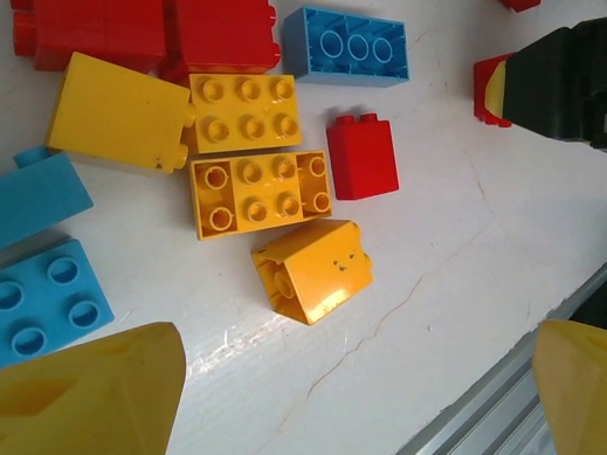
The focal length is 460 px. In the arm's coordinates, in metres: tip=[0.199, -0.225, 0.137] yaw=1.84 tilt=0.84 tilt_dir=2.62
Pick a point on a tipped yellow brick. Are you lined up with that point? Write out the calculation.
Tipped yellow brick: pixel (312, 269)
Spot straight below the gripper: (173, 285)
Offset right in the image ≈ 0.048 m
Offset up in the image ≈ 0.005 m
Image right, in the arm's axes = (cos(yaw), sin(yaw)) = (cos(1.84), sin(1.84)) = (-0.266, 0.964)
Image up, in the arm's axes = (-sin(yaw), cos(yaw)) = (-0.964, -0.266)
Move = offset right * image right + offset up * image up = 0.048 * (-0.266, 0.964) + 0.005 * (-0.964, -0.266) = (-0.018, 0.045) m
New position = tip + move = (0.199, -0.225) + (-0.018, 0.045) = (0.181, -0.180) m
Length of the move = sqrt((-0.018)^2 + 0.045^2) = 0.048 m
Lined up (within 0.02 m)? 0.048 >= 0.02, so no
